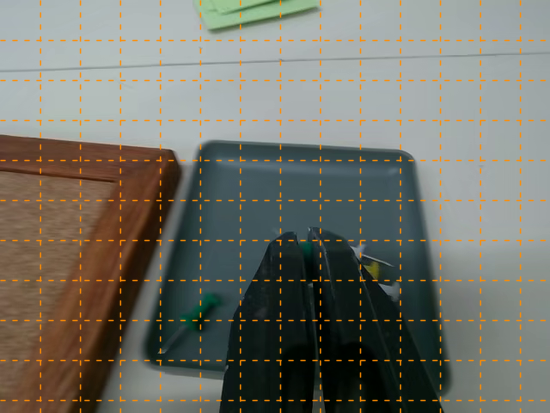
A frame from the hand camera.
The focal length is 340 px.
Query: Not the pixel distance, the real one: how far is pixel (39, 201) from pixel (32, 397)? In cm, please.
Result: 8 centimeters
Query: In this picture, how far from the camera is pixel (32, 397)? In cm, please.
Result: 10 centimeters
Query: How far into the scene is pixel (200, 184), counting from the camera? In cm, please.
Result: 16 centimeters
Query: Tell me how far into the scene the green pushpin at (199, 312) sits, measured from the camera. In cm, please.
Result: 13 centimeters
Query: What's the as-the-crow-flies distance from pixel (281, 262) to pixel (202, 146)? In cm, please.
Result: 11 centimeters
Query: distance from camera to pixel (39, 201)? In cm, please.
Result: 14 centimeters
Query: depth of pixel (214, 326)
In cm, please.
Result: 13 centimeters
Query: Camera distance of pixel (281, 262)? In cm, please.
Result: 8 centimeters
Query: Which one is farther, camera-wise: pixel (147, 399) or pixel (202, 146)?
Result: pixel (202, 146)
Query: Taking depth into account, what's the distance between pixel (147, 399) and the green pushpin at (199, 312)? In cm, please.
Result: 3 centimeters
